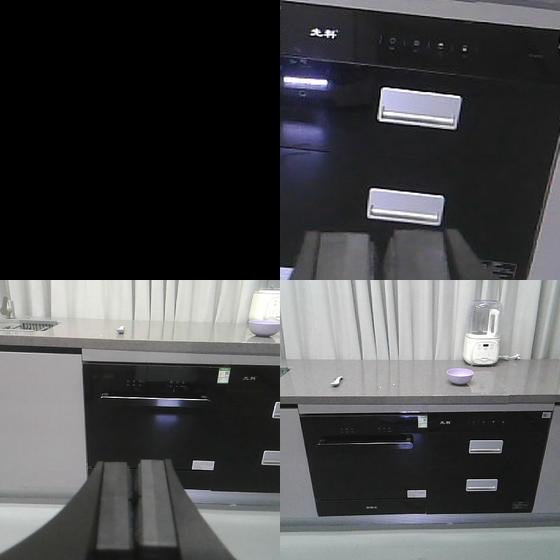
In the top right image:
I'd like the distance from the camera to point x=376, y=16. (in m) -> about 1.14 m
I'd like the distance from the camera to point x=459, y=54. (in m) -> about 1.18 m
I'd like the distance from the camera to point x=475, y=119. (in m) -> about 1.24 m
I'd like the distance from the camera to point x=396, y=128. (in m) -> about 1.25 m
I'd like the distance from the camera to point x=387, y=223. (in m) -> about 1.35 m
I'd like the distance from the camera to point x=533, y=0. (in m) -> about 1.14 m
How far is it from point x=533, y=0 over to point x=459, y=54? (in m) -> about 0.17 m
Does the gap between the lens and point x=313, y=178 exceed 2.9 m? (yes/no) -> no
